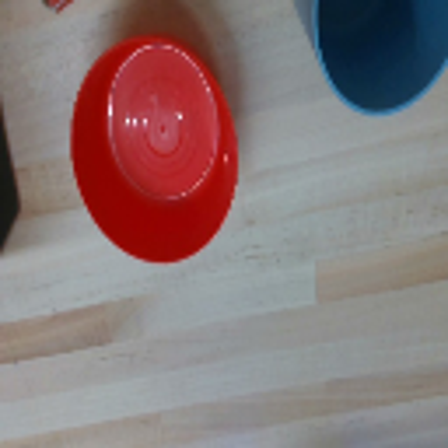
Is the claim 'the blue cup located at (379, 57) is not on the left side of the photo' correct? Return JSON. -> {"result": "yes"}
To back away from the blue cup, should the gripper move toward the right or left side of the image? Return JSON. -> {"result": "left"}
